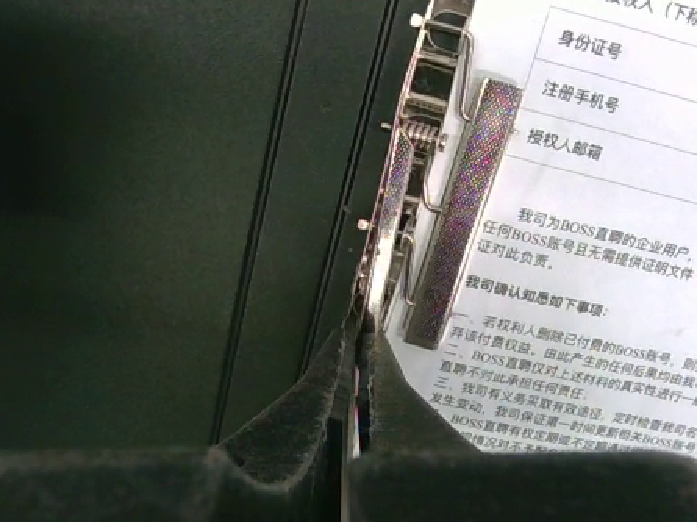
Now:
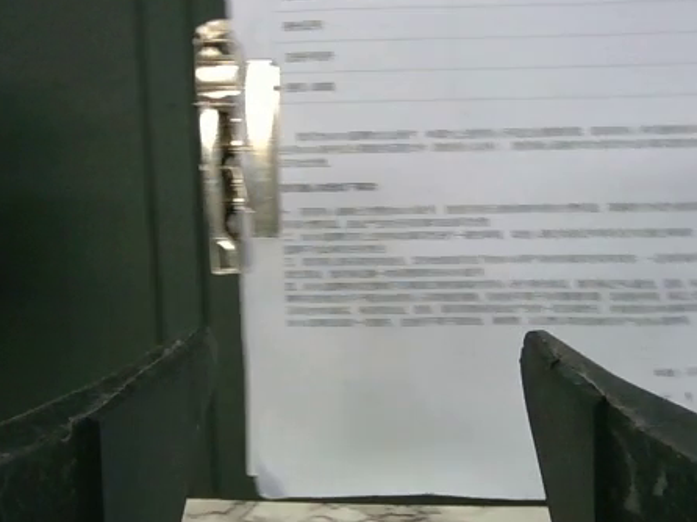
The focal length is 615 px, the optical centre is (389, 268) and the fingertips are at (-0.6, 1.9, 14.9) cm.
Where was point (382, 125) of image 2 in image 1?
[646, 230]
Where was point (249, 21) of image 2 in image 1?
[505, 7]
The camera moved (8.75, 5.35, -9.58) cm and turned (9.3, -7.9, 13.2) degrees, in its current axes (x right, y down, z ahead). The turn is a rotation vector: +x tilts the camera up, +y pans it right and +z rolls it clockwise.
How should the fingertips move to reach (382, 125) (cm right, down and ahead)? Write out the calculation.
In image 1: (646, 230)
Lens distortion: small
Without the rotation = (646, 230) rotated by (-9.3, 7.9, -13.2) degrees = (745, 258)
Parallax in x = 745 - 382 = 363 px
Pixels from centre = 745 - 389 = 356 px
Depth = (focal length * move right - pixels from centre * move ahead) / parallax = (615 * 8.75 - 356 * (-9.58)) / 363 = (5381.25 - (-3410.48)) / 363 = 8791.73 / 363 = 24.2 cm
Right of the camera = (x - centre x) * depth / focal length = (382 - 389) * 24.2 / 615 = -0.3 cm
Down from the camera = (y - centre y) * depth / focal length = (125 - 268) * 24.2 / 615 = -5.6 cm
Offset = (right, down, depth) - fingertips = (-0.3, -5.6, 24.2) - (-0.6, 1.9, 14.9) = (0.3, -7.5, 9.3) cm
If I closed now, would that point be between the fingertips? no
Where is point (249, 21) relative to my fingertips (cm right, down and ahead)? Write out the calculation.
In image 1: (505, 7)
Lens distortion: small
Without the rotation = (505, 7) rotated by (-9.3, 7.9, -13.2) degrees = (535, 84)
Parallax in x = 535 - 249 = 286 px
Pixels from centre = 535 - 389 = 146 px
Depth = (focal length * move right - pixels from centre * move ahead) / parallax = (615 * 8.75 - 146 * (-9.58)) / 286 = (5381.25 - (-1398.68)) / 286 = 6779.93 / 286 = 23.7 cm
Right of the camera = (x - centre x) * depth / focal length = (249 - 389) * 23.7 / 615 = -5.4 cm
Down from the camera = (y - centre y) * depth / focal length = (21 - 268) * 23.7 / 615 = -9.5 cm
Offset = (right, down, depth) - fingertips = (-5.4, -9.5, 23.7) - (-0.6, 1.9, 14.9) = (-4.8, -11.4, 8.8) cm
If I closed now, would that point be between the fingertips? no
